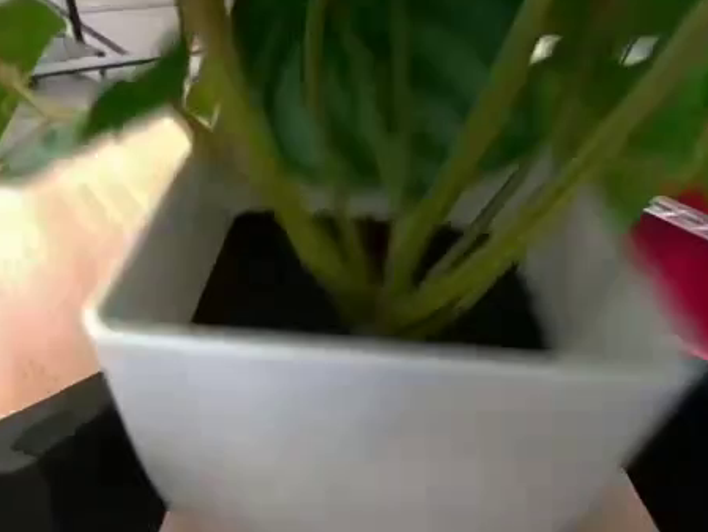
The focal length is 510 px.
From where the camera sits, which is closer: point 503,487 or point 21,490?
point 21,490

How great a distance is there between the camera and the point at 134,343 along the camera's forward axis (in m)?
0.061

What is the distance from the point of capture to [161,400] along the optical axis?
67mm

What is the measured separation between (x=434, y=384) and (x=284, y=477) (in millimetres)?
29

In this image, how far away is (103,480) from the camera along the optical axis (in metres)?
0.066

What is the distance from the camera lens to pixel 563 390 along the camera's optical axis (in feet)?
0.202

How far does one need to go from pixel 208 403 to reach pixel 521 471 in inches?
1.72

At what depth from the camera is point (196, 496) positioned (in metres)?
0.079

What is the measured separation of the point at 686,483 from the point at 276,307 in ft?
0.230

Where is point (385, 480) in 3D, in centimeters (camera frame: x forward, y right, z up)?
(7.3, 0.4, -3.1)

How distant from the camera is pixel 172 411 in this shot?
6.8 cm

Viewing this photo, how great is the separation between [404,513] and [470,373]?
3.1 centimetres

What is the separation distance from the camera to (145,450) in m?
0.074

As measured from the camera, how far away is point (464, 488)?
74mm

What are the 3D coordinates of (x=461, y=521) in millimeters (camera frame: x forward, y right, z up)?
(79, 17, -40)

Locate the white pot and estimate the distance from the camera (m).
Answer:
(382,408), 0.064 m

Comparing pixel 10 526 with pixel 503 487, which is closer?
pixel 10 526
